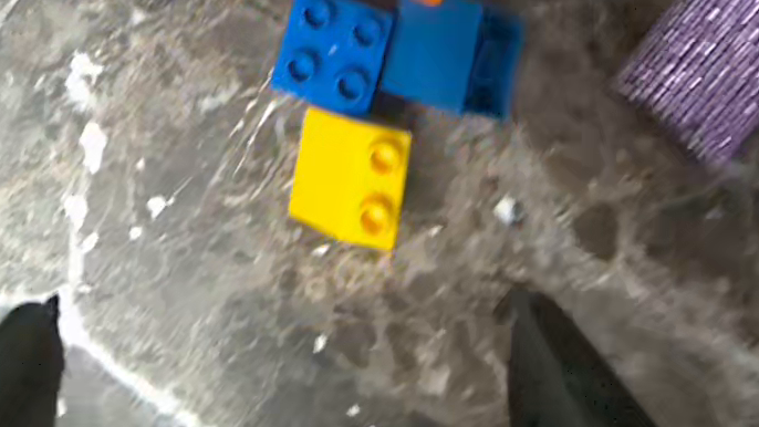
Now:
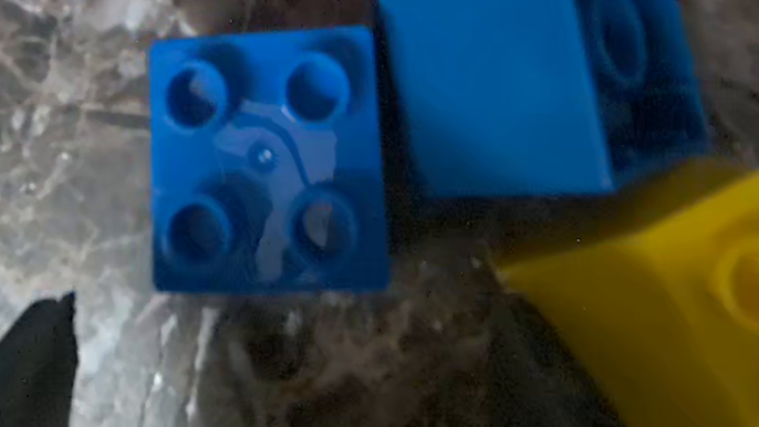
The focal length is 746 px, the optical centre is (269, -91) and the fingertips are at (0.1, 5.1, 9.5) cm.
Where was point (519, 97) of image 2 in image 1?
[437, 69]
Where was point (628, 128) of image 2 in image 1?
[473, 99]
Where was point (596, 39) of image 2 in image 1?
[478, 60]
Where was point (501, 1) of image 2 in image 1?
[449, 29]
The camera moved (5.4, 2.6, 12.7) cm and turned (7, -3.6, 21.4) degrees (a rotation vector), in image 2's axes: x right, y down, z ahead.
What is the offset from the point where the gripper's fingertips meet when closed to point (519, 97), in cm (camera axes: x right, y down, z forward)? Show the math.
Match in image 1: (437, 69)
Lens distortion: small, but non-square pixels can throw off triangulation
Estimated depth ≈ 9.3 cm
Right of the camera = (x − centre x) × depth / focal length = (519 − 269) × 9.3 / 746 = 3.1 cm
Down from the camera = (y − centre y) × depth / focal length = (97 − (-91)) × 9.3 / 746 = 2.3 cm
Offset = (right, down, depth) − fingertips = (3.1, 2.3, 9.3) − (0.1, 5.1, 9.5) = (3.0, -2.8, -0.2) cm
Between the fingers? no
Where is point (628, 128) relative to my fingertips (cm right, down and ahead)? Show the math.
Match in image 1: (473, 99)
Lens distortion: small, but non-square pixels can throw off triangulation
Estimated depth ≈ 9.7 cm
Right of the camera ≈ 4.7 cm
Down from the camera ≈ 2.6 cm
Offset = (right, down, depth) − fingertips = (4.7, 2.6, 9.7) − (0.1, 5.1, 9.5) = (4.6, -2.5, 0.2) cm
Between the fingers? no
